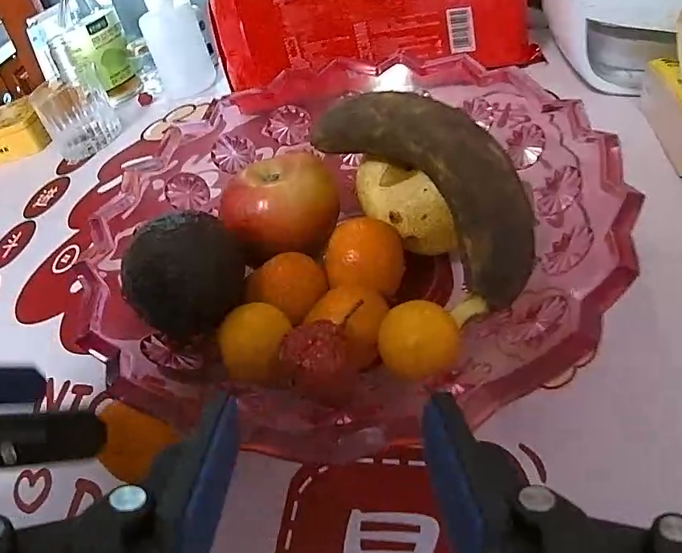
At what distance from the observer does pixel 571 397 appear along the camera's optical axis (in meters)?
0.20

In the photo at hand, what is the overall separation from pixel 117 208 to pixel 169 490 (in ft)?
0.70

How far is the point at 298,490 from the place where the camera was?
0.652 feet

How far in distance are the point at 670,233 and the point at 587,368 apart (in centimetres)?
11.7

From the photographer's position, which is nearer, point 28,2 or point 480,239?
point 480,239

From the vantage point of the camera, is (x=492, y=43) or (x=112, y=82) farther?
(x=112, y=82)

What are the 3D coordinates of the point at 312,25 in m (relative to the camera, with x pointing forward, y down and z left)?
(0.373, -0.211, 0.023)

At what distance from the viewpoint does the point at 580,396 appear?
0.658ft

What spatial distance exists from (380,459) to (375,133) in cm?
14.7

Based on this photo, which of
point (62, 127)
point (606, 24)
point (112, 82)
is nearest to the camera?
point (606, 24)

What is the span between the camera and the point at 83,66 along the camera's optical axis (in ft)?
1.63

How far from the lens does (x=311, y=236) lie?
0.25m

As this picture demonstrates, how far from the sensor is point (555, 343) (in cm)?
14.6

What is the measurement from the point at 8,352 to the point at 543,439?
341 millimetres

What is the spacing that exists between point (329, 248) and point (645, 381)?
0.17 meters

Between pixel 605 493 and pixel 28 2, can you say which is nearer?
pixel 605 493

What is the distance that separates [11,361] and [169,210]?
0.16m

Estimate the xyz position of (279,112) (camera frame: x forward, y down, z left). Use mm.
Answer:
(320, -112, 42)

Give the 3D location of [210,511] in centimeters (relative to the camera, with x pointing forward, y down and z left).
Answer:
(8.0, 4.3, 2.4)

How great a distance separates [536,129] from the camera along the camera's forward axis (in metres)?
0.25

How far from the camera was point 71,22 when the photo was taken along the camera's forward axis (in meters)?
0.47

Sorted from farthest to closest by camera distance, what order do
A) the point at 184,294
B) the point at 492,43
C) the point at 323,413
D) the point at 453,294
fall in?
the point at 492,43 > the point at 453,294 > the point at 184,294 > the point at 323,413

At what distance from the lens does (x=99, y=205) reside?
0.39m
